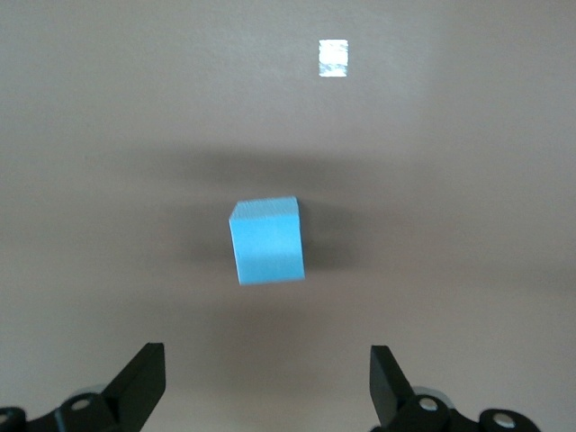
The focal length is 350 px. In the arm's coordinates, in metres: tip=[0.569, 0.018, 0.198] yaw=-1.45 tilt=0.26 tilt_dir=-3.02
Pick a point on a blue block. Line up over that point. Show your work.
Blue block: pixel (265, 225)
Where the gripper would land: (278, 238)
Gap right in the picture ≈ -0.011 m
Gap up in the picture ≈ 0.011 m
Picture right, in the arm's axes = (cos(yaw), sin(yaw)) = (cos(-1.45), sin(-1.45)) = (0.121, -0.993)
Picture up, in the arm's axes = (-sin(yaw), cos(yaw)) = (0.993, 0.121)
Move = gap right × picture right + gap up × picture up = -0.011 × (0.121, -0.993) + 0.011 × (0.993, 0.121) = (0.010, 0.012) m
New position = tip + move = (0.569, 0.018) + (0.010, 0.012) = (0.579, 0.030) m
Length of the move = √(0.010² + 0.012²) = 0.016 m
Lined up before moving (within 0.02 m)? 0.016 < 0.02, so yes
